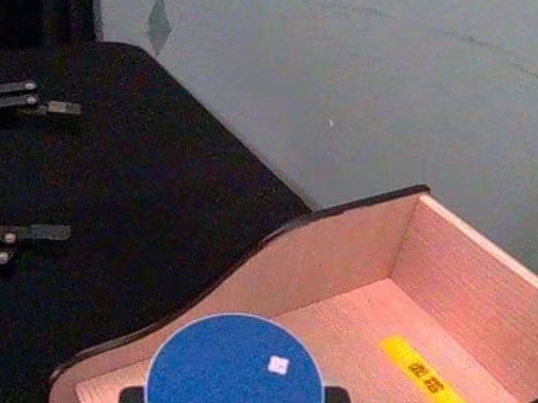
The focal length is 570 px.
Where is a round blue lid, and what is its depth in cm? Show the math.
Position in the image: (234, 389)
Opposite edges: (144, 394), (323, 394)
Apparent span = 323 - 144 = 179 px
True span ≈ 4.7 cm
Distance = focal length × true span / apparent span = 570 × 4.7 / 179 = 15.0 cm
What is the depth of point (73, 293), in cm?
39.4
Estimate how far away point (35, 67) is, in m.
0.688
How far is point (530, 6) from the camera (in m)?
0.292
